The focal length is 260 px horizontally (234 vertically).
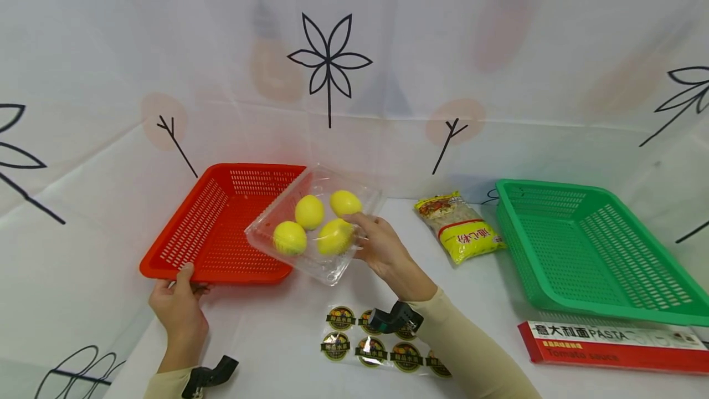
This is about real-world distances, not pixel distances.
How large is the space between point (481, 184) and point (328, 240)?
0.462 m

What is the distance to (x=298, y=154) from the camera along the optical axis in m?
0.632

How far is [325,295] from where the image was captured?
52.3 centimetres

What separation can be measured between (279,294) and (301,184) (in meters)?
0.250

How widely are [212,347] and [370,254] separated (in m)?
0.325

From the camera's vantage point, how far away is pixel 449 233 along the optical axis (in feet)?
1.940

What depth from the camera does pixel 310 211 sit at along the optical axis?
48.7 centimetres

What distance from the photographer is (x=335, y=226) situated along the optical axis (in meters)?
0.453

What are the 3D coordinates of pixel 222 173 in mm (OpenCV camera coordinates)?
(-318, -75, 674)

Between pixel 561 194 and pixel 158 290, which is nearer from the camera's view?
pixel 158 290

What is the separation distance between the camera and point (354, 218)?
0.405 metres

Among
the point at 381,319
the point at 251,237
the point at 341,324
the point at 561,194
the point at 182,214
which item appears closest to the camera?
the point at 381,319

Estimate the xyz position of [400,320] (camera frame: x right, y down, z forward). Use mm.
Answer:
(75, 181, 351)

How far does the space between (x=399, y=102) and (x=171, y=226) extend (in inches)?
20.61

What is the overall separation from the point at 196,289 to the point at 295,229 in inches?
8.74

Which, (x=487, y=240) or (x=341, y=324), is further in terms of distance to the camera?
(x=487, y=240)

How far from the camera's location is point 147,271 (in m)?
0.443

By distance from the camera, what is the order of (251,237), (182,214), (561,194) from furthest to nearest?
(561,194) > (182,214) > (251,237)

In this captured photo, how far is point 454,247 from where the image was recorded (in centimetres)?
57.6

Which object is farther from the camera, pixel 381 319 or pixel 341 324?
pixel 341 324

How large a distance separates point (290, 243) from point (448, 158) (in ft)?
1.386

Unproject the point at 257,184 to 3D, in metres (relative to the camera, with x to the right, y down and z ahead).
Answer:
(-0.242, -0.047, 0.718)

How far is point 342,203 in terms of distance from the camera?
0.490 meters
